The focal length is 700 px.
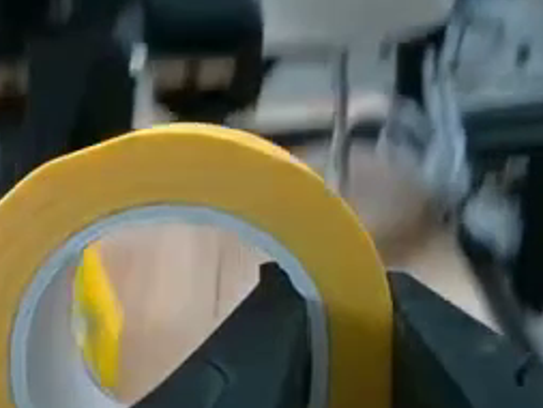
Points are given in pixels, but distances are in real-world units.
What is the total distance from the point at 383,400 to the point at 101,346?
0.327 metres

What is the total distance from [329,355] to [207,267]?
17.15 inches

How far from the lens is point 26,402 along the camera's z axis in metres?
0.099

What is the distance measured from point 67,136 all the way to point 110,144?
13.3 cm

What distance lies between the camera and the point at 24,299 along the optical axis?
0.316ft

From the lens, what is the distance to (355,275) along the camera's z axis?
95 mm

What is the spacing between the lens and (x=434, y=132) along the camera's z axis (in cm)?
54.7

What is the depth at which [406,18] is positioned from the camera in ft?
1.381

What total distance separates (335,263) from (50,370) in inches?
1.86

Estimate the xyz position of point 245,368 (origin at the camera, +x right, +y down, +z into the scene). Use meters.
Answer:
(-0.003, 0.017, 0.073)

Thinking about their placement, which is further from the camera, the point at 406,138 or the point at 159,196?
the point at 406,138

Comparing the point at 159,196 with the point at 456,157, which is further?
the point at 456,157

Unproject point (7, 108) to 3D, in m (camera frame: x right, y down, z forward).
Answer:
(-0.085, -0.031, 0.224)

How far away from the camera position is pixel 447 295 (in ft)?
1.568

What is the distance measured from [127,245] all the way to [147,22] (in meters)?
0.359

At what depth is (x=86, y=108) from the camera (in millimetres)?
222

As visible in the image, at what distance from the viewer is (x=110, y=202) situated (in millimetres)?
94

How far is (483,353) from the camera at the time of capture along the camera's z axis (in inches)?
2.99

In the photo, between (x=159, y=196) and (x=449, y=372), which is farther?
(x=159, y=196)

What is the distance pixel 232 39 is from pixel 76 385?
13.8cm

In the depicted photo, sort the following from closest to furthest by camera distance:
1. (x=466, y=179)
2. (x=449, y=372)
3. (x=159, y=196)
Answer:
(x=449, y=372)
(x=159, y=196)
(x=466, y=179)

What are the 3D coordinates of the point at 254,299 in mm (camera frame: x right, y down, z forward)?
(-2, 13, 94)

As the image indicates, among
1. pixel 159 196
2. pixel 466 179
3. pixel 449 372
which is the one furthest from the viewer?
pixel 466 179
